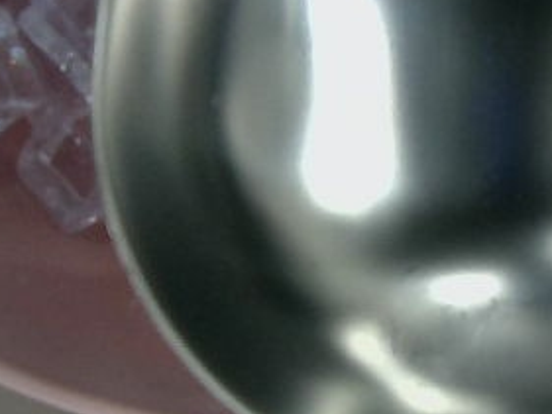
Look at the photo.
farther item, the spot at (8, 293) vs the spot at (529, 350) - the spot at (8, 293)
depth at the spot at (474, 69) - 0.133 m
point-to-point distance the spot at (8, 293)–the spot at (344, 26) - 0.078 m
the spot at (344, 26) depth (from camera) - 0.137 m
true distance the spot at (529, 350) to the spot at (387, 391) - 0.021 m
